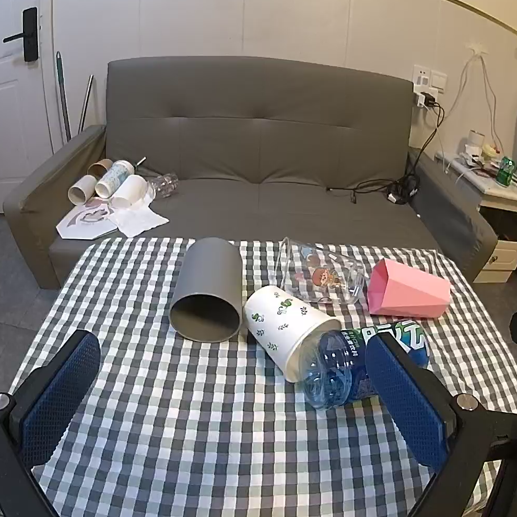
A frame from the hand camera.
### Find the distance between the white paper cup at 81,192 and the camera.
967mm

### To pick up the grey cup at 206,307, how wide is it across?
65mm

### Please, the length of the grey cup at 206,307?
113mm

